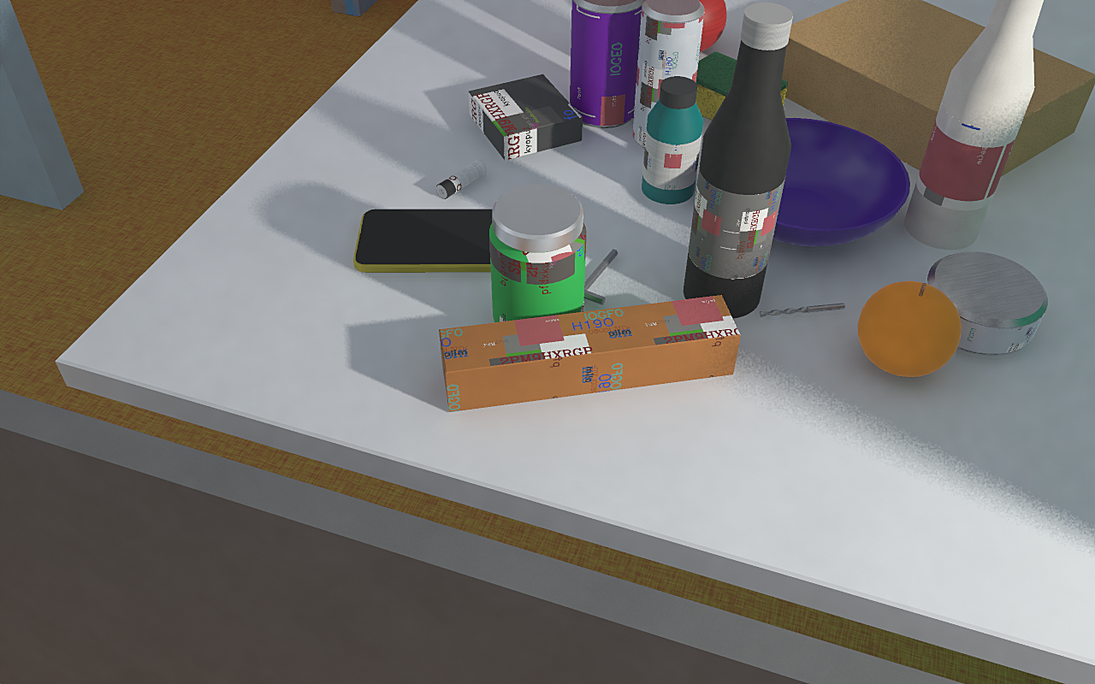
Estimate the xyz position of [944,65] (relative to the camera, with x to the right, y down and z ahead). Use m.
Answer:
(0.365, -0.255, 0.916)

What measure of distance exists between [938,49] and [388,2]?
2.590 m

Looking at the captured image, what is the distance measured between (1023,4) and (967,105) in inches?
3.06

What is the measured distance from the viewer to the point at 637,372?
69.4 centimetres

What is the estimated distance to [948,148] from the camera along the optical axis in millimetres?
765

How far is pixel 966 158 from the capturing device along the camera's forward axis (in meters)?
0.760

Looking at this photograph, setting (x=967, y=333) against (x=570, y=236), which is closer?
(x=570, y=236)

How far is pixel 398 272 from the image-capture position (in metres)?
0.793

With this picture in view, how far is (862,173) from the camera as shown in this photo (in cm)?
86.2

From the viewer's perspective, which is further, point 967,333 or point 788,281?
point 788,281

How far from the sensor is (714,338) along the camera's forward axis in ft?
2.247

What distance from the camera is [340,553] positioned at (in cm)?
43.9

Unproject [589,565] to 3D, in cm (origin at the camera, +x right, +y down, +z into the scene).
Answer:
(7.2, 38.2, 170.1)

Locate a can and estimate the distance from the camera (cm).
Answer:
(665, 52), 84.7 cm

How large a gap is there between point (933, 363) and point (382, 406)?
14.97 inches

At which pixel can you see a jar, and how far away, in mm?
(537, 253), 675 mm

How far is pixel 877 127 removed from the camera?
917 millimetres

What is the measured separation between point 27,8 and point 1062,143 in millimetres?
3235

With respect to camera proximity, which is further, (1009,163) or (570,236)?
(1009,163)
